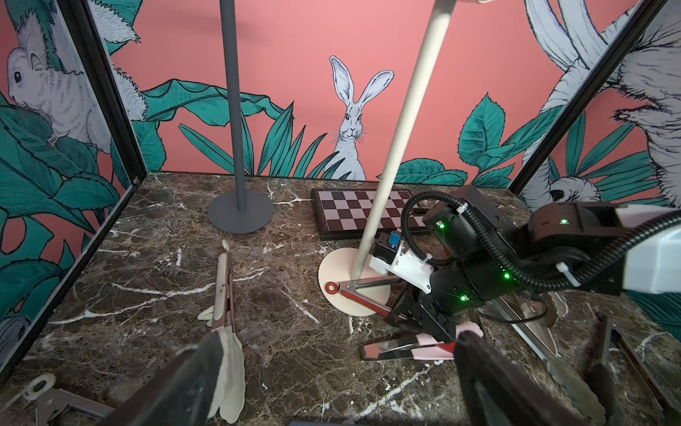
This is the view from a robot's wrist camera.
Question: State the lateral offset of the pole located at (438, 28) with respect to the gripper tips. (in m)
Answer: 0.099 m right.

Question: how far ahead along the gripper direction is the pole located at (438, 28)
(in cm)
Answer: About 21.1 cm.

